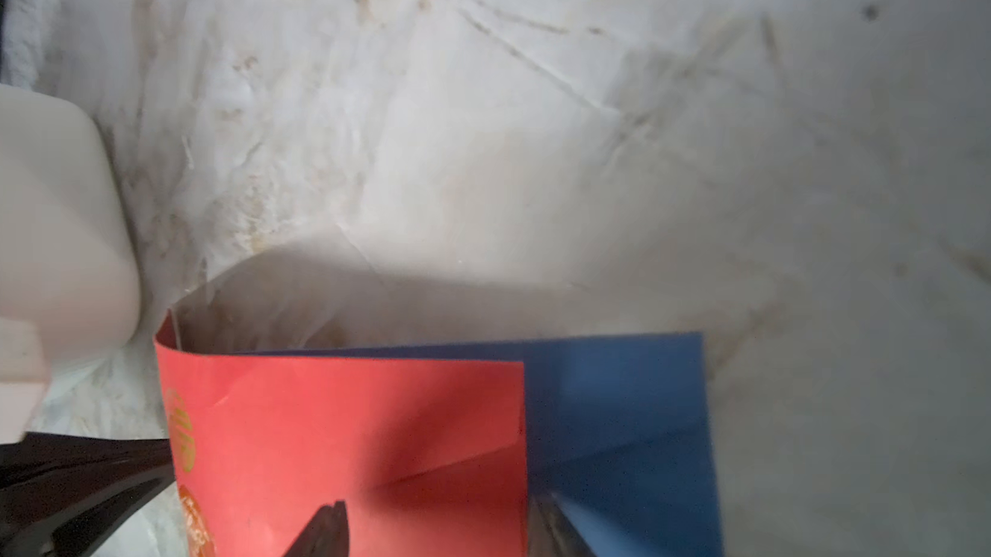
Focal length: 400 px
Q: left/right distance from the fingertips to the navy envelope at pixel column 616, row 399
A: 4.0 centimetres right.
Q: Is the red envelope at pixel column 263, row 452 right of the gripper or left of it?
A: Left.
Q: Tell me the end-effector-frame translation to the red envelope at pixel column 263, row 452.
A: 6.1 centimetres left, 2.1 centimetres down, 3.9 centimetres forward.
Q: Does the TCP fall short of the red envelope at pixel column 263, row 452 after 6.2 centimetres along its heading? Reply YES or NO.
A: NO.
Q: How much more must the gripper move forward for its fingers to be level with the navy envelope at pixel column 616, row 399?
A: Around 1.0 centimetres.
